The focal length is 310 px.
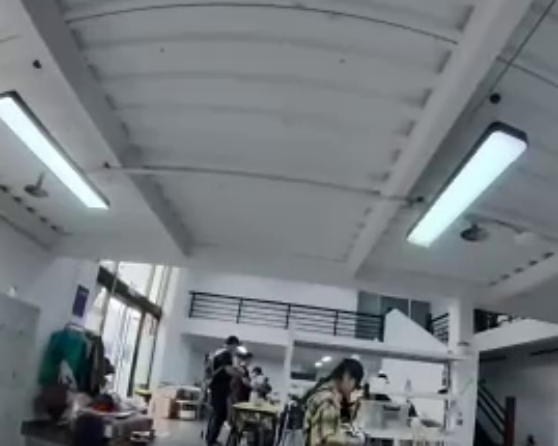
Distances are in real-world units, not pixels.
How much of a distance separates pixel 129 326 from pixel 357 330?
3796mm

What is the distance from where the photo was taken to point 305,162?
238.8 cm

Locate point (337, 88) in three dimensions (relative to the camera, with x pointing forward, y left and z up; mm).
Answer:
(1791, -305, 764)

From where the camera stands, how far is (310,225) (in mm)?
3163

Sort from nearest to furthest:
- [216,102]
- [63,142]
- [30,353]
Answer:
[216,102]
[63,142]
[30,353]

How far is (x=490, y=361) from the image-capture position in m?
5.141

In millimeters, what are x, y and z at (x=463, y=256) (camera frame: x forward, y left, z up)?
(3142, -2016, -265)

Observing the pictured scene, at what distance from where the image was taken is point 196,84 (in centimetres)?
188.5

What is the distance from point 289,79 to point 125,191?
1.965m

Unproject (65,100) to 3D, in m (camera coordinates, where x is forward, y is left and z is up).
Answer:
(2.026, 1.420, 0.904)

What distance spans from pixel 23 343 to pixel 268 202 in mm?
3020

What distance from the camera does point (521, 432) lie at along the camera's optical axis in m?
3.867

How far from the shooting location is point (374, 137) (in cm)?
205.3

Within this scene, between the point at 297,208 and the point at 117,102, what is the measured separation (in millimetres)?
1647

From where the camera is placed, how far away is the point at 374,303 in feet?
15.955

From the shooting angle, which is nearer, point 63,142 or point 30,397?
point 63,142

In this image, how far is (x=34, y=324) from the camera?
3.016m

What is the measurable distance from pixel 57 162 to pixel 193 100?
96.1 cm

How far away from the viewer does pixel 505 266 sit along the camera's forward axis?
10.296 ft

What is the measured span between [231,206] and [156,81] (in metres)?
1.362

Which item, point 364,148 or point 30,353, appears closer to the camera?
point 364,148

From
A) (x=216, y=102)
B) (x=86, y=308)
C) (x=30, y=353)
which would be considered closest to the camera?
(x=216, y=102)

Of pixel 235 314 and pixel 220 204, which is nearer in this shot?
pixel 220 204
